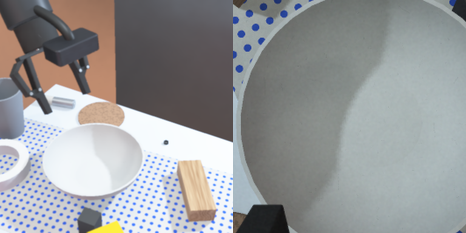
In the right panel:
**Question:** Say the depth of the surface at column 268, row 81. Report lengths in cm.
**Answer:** 22.5

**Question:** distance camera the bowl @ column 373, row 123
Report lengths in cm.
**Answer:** 24.2

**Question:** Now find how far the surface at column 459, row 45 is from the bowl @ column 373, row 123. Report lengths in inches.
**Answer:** 3.4

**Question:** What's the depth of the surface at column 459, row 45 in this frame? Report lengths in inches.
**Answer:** 8.1

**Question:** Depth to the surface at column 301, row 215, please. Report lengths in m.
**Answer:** 0.214

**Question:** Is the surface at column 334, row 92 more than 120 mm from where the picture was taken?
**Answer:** yes

